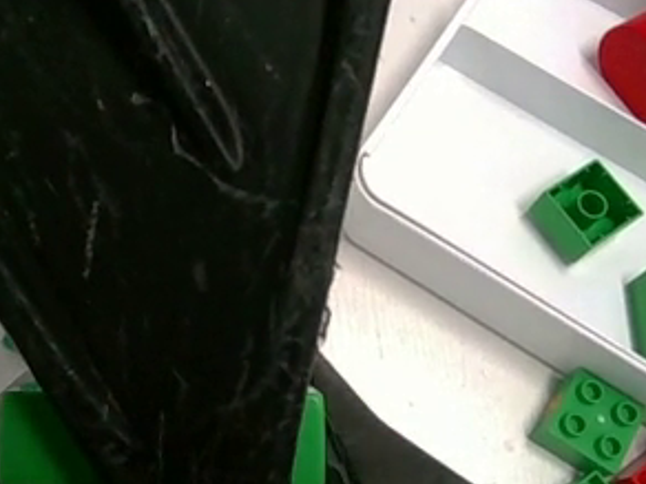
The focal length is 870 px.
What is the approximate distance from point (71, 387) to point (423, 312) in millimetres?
320

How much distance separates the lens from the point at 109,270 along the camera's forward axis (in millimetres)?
74

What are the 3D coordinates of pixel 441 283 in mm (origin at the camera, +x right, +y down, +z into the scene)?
(50, 18, 379)

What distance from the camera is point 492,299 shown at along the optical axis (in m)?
0.366

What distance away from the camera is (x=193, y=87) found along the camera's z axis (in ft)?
0.240

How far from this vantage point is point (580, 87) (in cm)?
44.0

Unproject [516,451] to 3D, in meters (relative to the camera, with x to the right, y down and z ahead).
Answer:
(0.080, 0.088, 0.369)

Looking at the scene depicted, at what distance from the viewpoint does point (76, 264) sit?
7.4 centimetres

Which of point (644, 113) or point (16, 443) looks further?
point (644, 113)

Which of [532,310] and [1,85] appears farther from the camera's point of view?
[532,310]

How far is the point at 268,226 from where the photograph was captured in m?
0.076

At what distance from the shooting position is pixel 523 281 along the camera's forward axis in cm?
39.4

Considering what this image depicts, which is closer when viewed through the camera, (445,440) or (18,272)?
(18,272)

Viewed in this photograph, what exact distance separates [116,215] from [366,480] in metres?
0.037

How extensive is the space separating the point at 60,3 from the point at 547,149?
374 mm

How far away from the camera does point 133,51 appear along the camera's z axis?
73mm

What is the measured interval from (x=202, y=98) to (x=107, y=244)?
0.049 feet

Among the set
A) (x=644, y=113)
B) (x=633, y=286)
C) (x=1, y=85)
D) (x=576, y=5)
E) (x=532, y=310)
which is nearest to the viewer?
(x=1, y=85)

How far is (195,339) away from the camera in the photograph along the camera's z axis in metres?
0.076

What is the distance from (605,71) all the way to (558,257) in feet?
0.336

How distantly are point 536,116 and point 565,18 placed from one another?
0.063 metres

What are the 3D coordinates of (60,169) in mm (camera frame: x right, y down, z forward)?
(-23, -6, 73)

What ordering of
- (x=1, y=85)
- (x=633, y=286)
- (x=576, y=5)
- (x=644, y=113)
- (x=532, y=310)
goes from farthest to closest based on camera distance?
(x=576, y=5) → (x=644, y=113) → (x=633, y=286) → (x=532, y=310) → (x=1, y=85)
